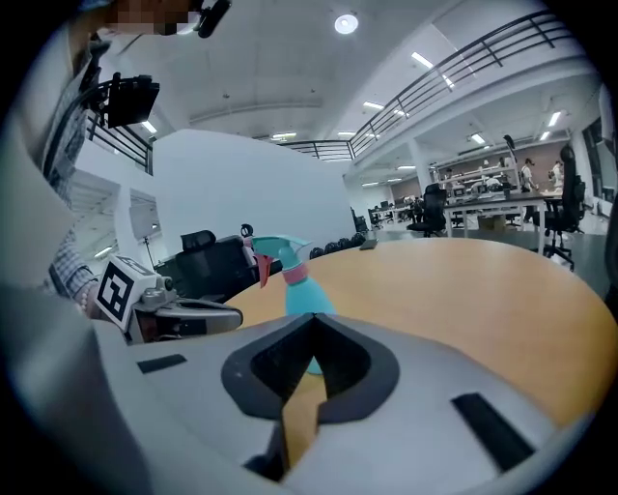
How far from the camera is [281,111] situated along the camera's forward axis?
317.3 cm

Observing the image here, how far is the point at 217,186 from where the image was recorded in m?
2.333

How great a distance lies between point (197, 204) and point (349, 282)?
9.679 ft

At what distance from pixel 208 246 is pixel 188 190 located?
1.791 metres

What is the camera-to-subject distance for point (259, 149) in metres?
2.623

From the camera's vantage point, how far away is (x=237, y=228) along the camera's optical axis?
2.499m

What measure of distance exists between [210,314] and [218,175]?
10.104 ft

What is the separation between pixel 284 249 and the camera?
7.32 inches

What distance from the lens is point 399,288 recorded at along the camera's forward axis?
318 millimetres

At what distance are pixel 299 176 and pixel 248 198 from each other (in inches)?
47.33

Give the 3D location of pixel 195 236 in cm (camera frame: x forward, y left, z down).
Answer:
(119.1, 113.5, -7.1)

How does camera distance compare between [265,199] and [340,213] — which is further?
[340,213]

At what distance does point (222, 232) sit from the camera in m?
2.395

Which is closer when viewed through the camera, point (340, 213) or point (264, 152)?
point (264, 152)

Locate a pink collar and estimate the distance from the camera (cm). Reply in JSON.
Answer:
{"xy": [294, 276], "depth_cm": 18.9}

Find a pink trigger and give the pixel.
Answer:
(263, 270)

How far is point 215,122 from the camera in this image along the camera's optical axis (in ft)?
9.314

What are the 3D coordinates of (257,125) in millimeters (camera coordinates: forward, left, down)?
(3410, 1610, -3465)

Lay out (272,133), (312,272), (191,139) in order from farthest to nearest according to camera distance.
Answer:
(272,133) > (191,139) > (312,272)
